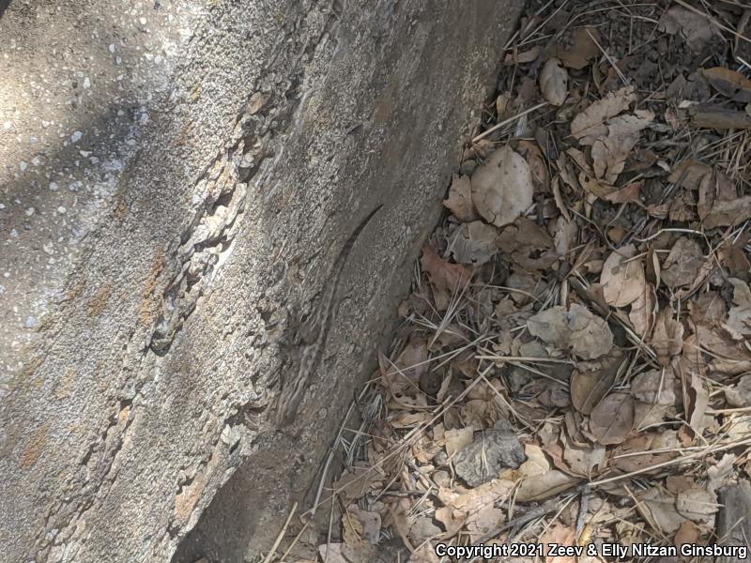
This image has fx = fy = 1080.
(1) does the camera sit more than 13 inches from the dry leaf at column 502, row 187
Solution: Yes.
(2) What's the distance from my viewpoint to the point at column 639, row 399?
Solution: Approximately 25.4 inches.
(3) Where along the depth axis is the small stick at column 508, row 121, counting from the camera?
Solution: Approximately 28.2 inches.
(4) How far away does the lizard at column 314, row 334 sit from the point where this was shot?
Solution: Approximately 24.1 inches.
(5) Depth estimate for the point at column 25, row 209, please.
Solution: Approximately 17.7 inches.
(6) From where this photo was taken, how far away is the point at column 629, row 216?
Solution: Approximately 27.0 inches.
